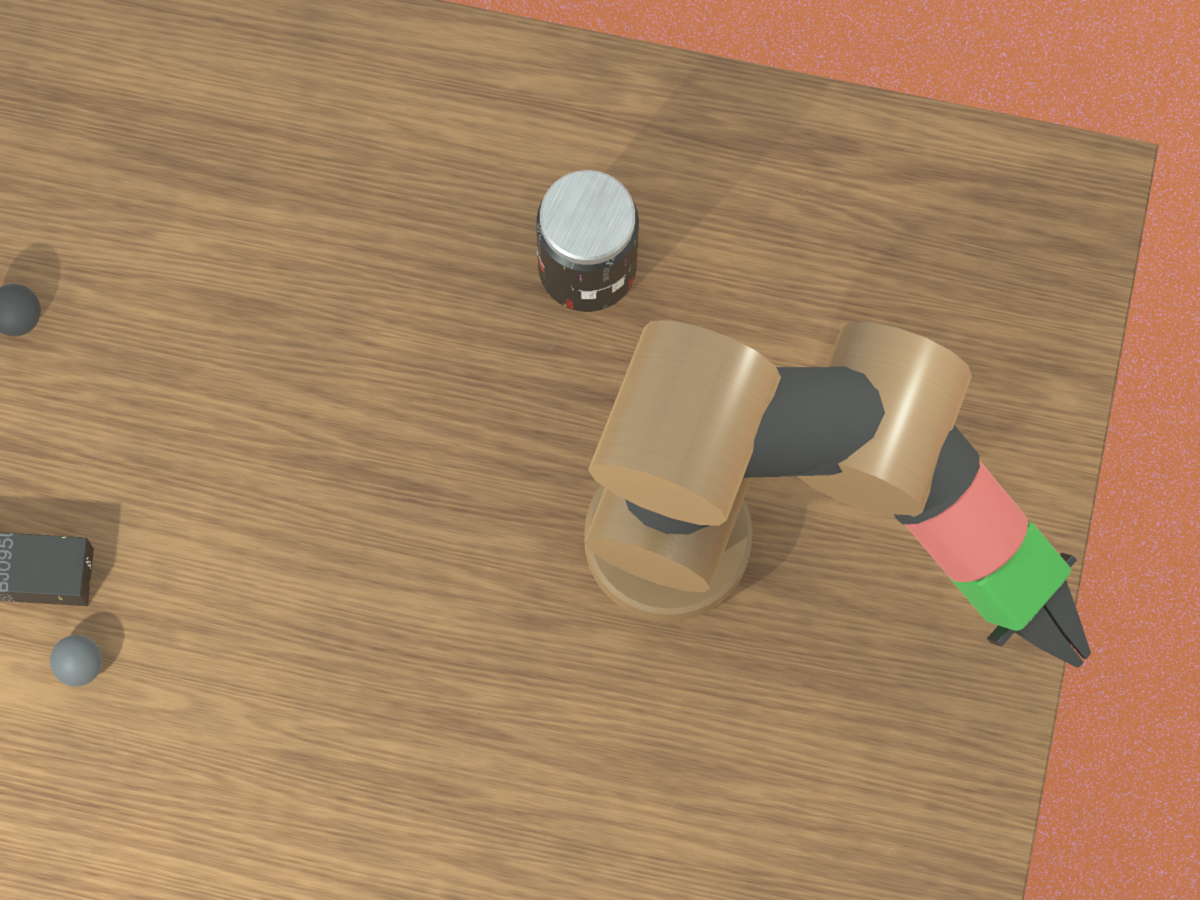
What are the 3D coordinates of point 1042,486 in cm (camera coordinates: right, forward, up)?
(35.5, 258.5, -2.9)

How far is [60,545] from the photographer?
8.291 feet

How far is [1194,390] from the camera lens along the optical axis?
139.96 inches

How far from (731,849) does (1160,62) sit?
1.470m

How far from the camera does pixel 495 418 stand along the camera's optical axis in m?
2.597

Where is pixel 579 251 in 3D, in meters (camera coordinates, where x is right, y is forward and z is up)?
(-0.016, 2.495, 0.154)

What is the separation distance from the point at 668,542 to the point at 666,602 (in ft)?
0.502

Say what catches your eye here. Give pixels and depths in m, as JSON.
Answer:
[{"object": "ball", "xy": [18, 310], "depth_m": 2.576}]

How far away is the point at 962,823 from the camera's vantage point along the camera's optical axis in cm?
251.5

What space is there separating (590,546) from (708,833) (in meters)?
0.256

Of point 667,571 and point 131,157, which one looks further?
point 131,157

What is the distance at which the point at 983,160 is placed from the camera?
265.6cm

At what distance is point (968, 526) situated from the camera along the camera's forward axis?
2.339 meters

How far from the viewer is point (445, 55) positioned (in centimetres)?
267.7

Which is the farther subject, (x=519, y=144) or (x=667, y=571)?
(x=519, y=144)

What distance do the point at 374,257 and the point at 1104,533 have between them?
117.4cm

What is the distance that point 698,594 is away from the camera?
2525 millimetres
